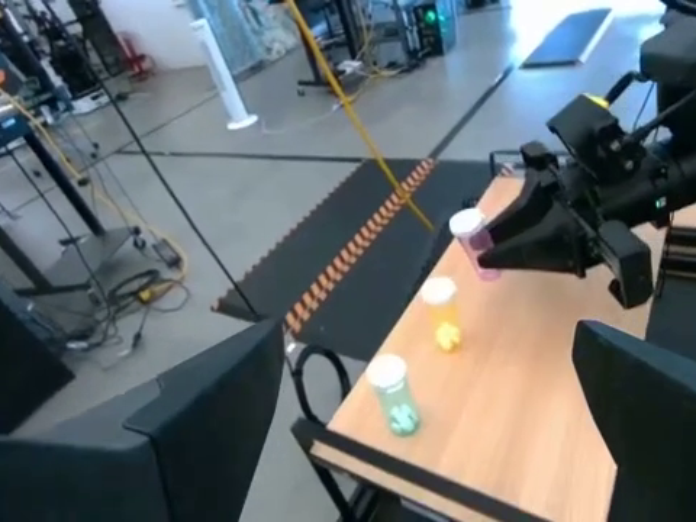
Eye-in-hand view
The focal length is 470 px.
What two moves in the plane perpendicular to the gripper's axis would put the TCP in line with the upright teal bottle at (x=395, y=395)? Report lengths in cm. left 0.3 cm and down 12.9 cm
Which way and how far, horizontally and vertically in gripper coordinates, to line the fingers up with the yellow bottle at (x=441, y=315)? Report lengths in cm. right 3.4 cm and down 10.6 cm
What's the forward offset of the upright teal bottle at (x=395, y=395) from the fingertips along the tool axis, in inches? around 6.4 in
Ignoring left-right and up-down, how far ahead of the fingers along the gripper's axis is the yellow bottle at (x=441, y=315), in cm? around 23.5 cm
